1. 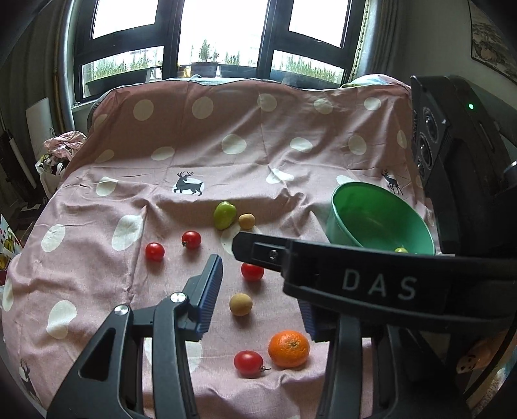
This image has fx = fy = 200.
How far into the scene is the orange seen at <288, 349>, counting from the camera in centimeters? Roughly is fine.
around 15 centimetres

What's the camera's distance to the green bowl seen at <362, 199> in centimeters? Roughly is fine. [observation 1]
around 35 centimetres

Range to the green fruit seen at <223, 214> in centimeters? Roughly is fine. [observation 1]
around 30 centimetres

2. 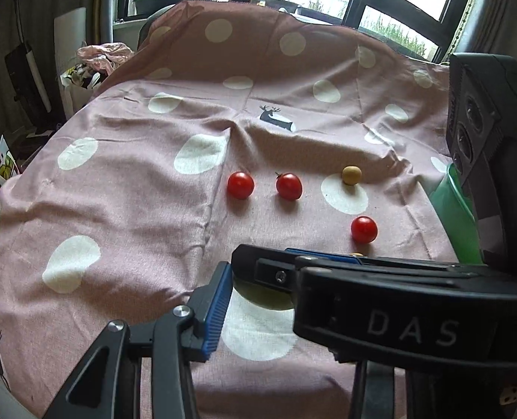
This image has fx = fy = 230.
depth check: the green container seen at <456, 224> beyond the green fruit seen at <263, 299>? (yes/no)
yes

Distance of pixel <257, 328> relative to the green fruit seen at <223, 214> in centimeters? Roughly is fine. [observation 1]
around 17 centimetres

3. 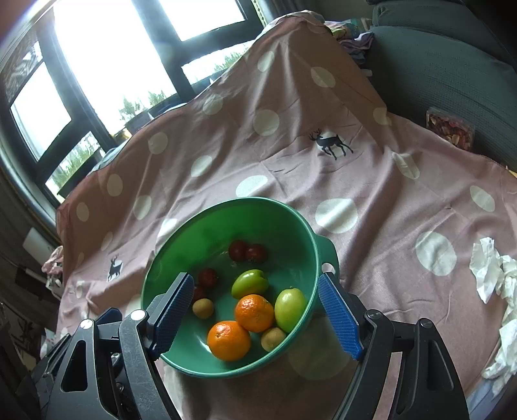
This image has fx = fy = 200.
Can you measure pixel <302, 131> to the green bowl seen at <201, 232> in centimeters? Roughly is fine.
around 32 centimetres

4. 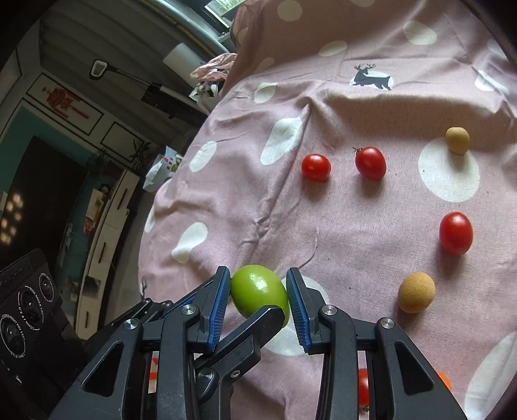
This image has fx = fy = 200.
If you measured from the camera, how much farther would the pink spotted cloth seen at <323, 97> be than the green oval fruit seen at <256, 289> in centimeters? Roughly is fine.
around 8 centimetres

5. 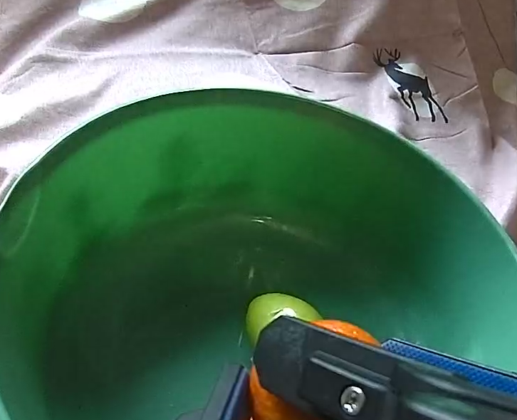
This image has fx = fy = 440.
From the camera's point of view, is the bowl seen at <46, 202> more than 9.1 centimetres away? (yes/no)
yes

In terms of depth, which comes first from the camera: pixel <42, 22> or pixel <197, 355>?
pixel <197, 355>

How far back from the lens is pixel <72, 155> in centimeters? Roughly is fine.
around 16 centimetres

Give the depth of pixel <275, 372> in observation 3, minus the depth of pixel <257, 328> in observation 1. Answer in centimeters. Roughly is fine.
-4 centimetres

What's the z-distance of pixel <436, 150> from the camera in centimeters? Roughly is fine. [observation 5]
around 38 centimetres

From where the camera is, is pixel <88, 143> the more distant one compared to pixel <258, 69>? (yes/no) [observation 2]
no

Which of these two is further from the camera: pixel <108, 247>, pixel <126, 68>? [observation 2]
pixel <126, 68>

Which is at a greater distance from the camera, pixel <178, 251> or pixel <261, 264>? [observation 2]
pixel <178, 251>

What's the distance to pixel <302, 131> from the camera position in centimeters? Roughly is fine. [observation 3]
around 41 centimetres

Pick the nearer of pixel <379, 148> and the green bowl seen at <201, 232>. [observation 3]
the green bowl seen at <201, 232>

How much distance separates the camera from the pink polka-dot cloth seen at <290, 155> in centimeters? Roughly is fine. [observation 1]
around 51 centimetres

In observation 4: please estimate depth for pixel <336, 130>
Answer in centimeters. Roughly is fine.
around 18 centimetres

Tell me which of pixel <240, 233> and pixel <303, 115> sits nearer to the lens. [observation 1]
pixel <240, 233>

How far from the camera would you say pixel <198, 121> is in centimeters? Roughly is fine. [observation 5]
around 20 centimetres

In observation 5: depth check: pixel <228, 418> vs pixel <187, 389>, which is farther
pixel <187, 389>

